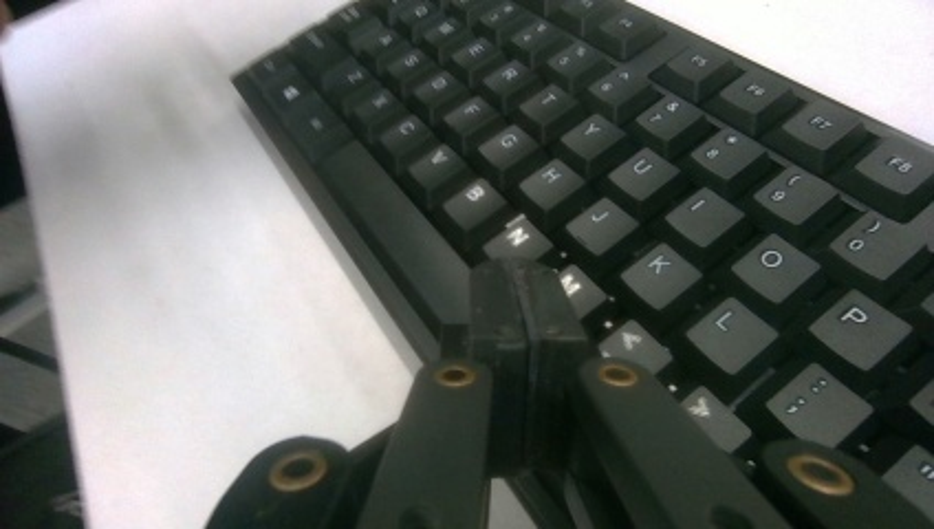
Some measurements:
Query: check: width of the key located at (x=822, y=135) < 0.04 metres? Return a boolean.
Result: true
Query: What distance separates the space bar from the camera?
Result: 0.125 metres
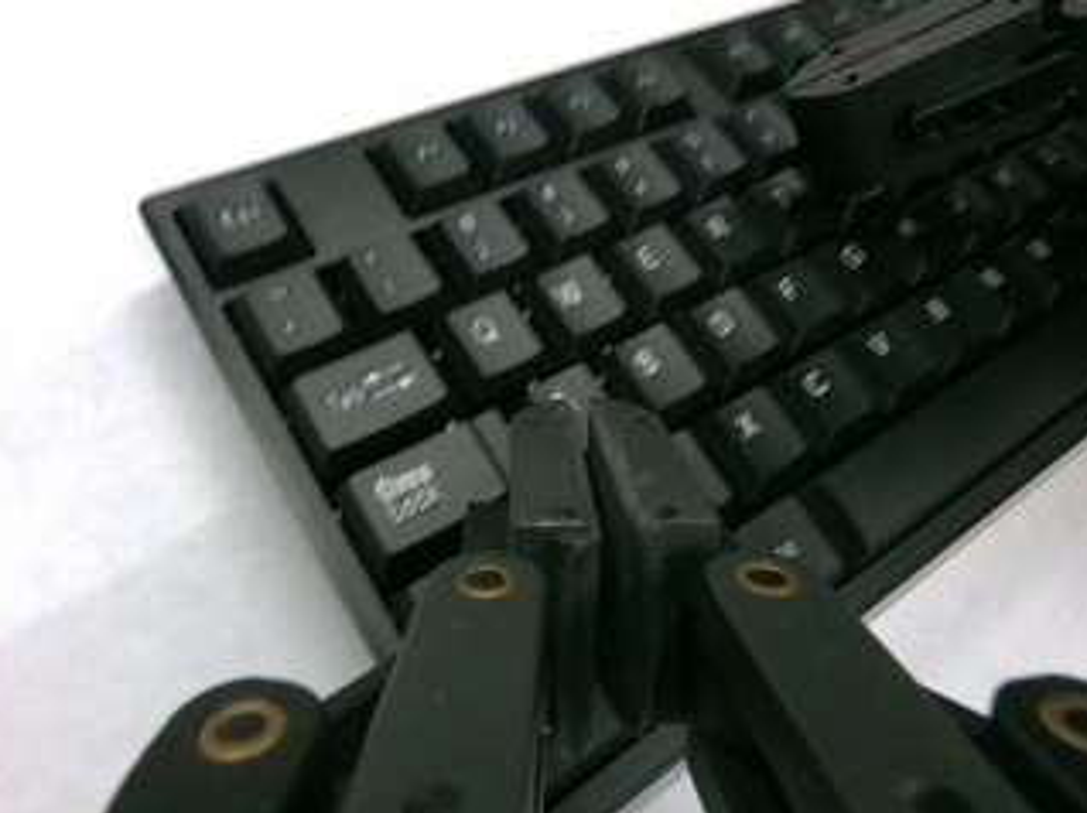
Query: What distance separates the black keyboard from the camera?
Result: 0.143 metres
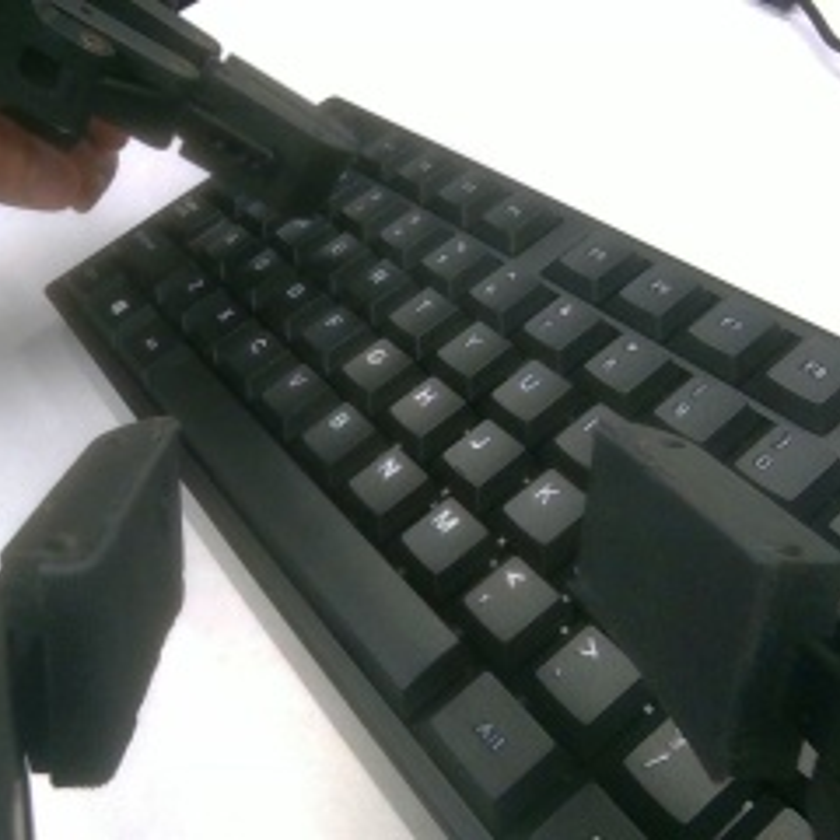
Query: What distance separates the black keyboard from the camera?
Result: 0.190 metres
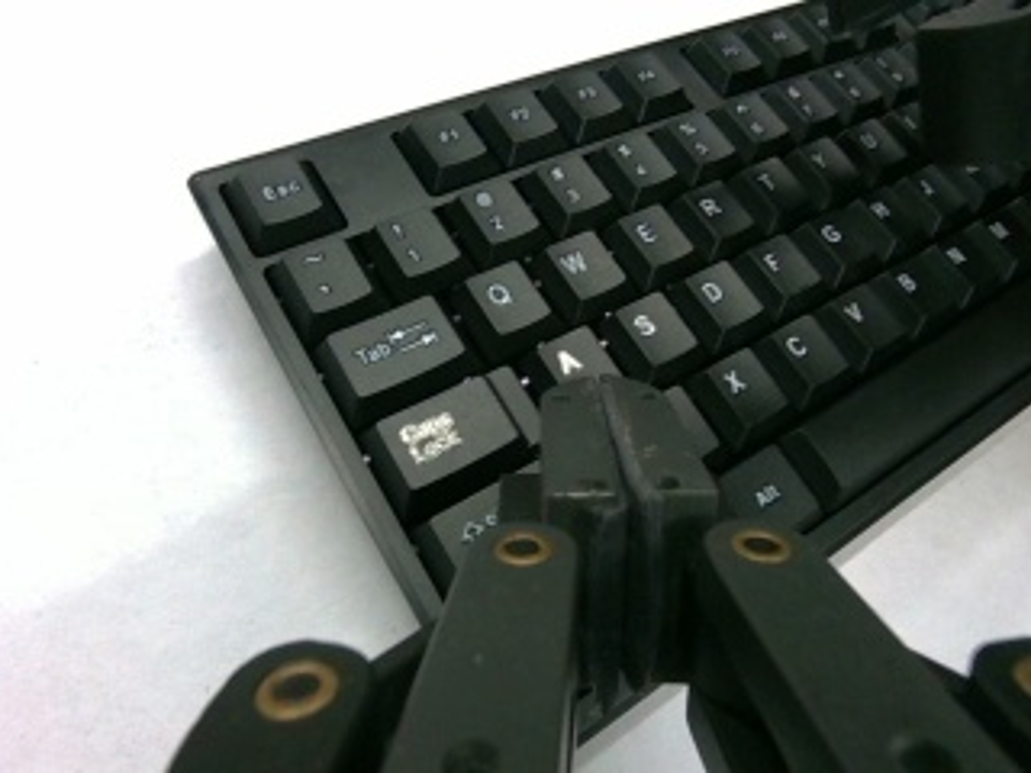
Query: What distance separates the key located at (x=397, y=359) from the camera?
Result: 0.127 metres
